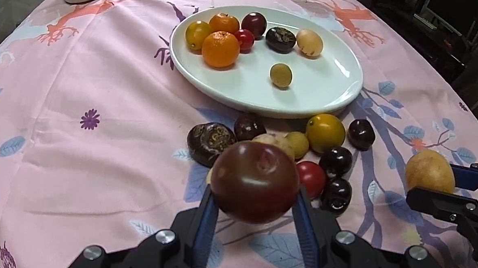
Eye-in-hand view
1. If the gripper traveled in a straight line from the camera to each object, which trip would be shorter, the glossy orange-yellow fruit at <221, 47> or the dark brown fruit at <255, 179>?
the dark brown fruit
2. Between the white plate at <327, 82> and the image centre, which has the smaller pixel x-coordinate, the centre or the object?
the centre
